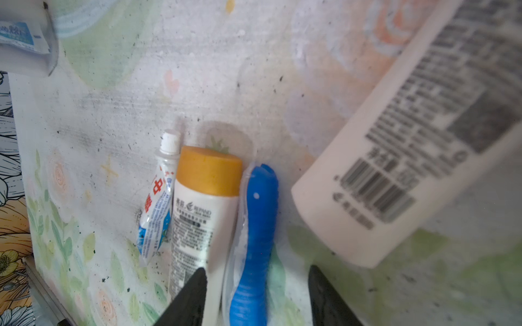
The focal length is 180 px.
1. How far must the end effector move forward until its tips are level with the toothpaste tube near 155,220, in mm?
43 millimeters
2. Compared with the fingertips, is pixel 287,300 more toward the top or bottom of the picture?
Bottom
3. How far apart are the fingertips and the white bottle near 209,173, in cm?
5.5 centimeters
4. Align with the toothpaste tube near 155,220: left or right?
Left
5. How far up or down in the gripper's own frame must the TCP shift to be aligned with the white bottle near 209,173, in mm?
42 millimeters up
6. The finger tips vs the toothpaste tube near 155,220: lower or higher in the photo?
Lower
